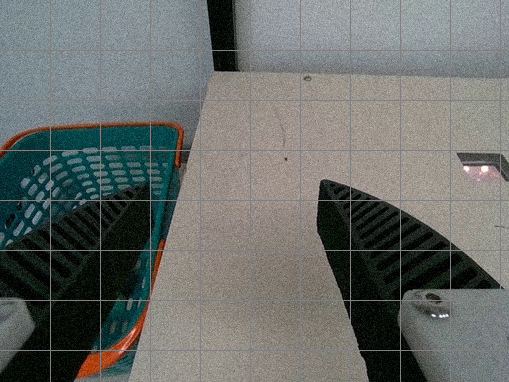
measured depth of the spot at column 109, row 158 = 57.5 centimeters.
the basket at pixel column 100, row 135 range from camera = 53.9 centimeters.
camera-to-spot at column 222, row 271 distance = 30.7 centimeters.
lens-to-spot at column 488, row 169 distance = 39.8 centimeters.
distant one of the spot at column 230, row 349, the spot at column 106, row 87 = The spot at column 106, row 87.
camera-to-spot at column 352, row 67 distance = 59.6 centimeters.
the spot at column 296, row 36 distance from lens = 55.6 centimeters.
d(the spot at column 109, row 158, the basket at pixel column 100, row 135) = 5.3 centimeters.
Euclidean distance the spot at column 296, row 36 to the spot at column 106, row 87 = 39.7 centimeters.
